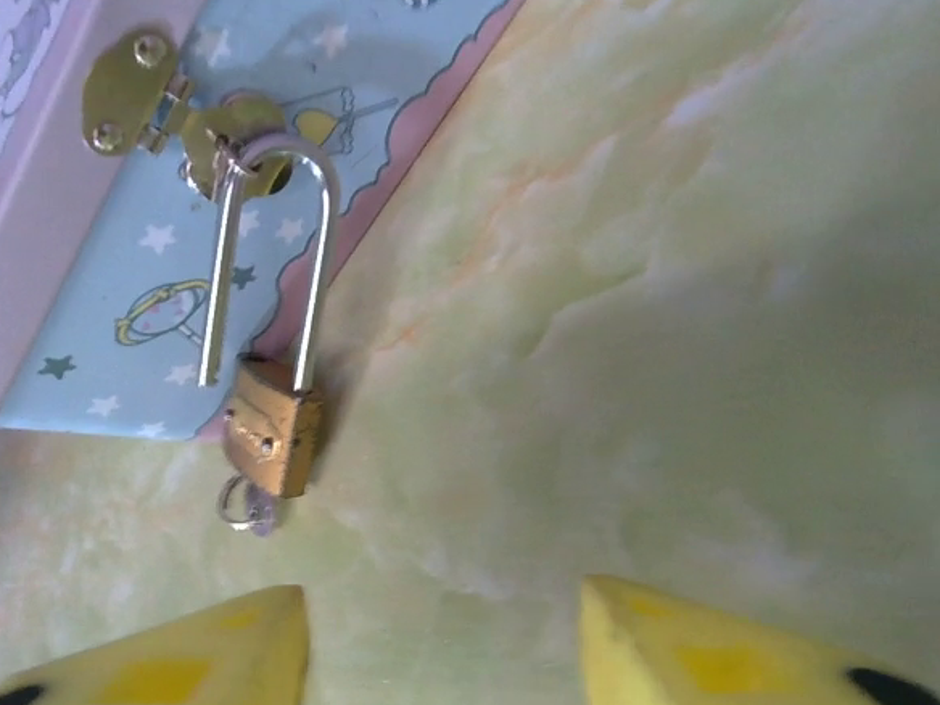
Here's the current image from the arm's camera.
What is the depth gap between the gripper fingertips and the padlock at x=274, y=437, along the approach direction only? A rough figure will do.
58 mm

How much distance separates the camera from the pale-blue tin at x=105, y=301? A rough figure will do.
129 mm

How far do I need to slide sideways to line up with the pale-blue tin at x=105, y=301? A rough figure will do.
Left 69 mm

